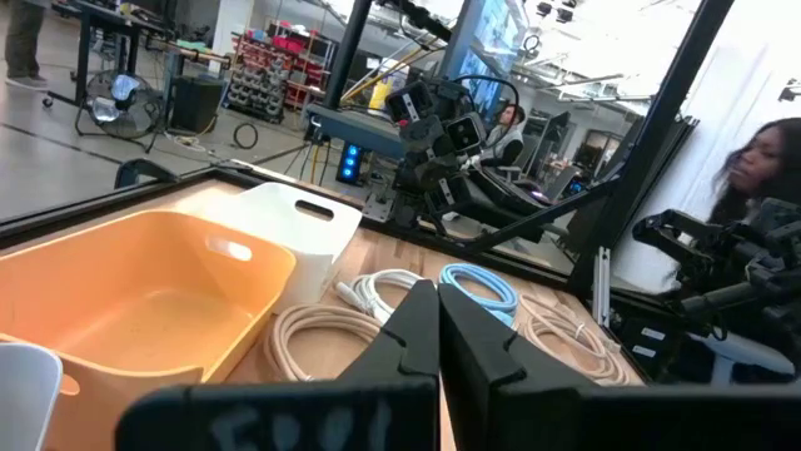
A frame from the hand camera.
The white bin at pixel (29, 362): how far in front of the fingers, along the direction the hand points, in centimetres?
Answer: 7.6 cm
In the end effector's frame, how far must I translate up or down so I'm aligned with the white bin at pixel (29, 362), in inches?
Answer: 3.2 in down
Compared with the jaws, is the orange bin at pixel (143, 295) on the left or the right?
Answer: left
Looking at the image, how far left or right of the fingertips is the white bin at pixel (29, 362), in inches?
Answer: 8.1 in to the left
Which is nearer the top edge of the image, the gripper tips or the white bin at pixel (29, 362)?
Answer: the gripper tips
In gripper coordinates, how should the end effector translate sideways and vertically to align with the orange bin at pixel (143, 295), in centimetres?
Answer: 23.9 cm to the left, 12.0 cm down
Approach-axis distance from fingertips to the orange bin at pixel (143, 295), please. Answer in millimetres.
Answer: 214 mm
